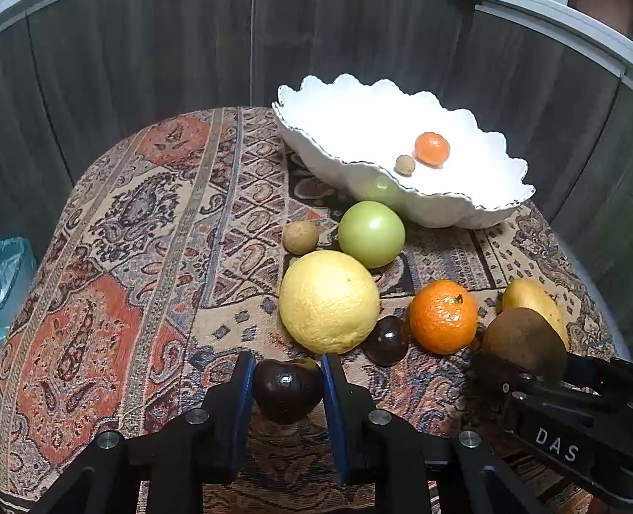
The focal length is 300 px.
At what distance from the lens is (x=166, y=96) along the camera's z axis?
1.432 feet

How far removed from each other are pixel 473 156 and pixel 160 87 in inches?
20.03

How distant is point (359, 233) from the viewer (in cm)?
20.0

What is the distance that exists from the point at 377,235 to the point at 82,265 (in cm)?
22.4

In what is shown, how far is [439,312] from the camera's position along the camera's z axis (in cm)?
16.6

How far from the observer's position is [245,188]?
26.8 centimetres

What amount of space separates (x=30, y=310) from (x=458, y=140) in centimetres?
49.8

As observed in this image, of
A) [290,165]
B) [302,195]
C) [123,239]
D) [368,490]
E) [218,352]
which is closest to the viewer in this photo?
[368,490]

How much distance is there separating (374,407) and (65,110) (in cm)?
63.4

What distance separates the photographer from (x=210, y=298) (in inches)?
7.29

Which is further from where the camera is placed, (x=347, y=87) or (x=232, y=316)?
(x=347, y=87)

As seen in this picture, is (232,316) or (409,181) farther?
(409,181)

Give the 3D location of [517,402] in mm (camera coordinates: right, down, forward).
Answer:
(82, 54, 89)

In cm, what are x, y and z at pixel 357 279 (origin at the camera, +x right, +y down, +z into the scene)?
(2.1, 1.1, 15.1)

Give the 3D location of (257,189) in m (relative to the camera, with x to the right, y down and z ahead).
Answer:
(-0.054, -0.063, 0.270)

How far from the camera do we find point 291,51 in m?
0.455

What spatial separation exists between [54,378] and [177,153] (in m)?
0.263

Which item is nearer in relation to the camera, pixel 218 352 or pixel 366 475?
pixel 366 475

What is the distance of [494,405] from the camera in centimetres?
15.7

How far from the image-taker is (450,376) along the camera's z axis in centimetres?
17.0

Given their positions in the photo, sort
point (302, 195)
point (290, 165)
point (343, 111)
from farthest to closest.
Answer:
point (343, 111)
point (290, 165)
point (302, 195)

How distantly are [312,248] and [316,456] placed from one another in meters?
0.140

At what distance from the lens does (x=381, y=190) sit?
20.6 centimetres
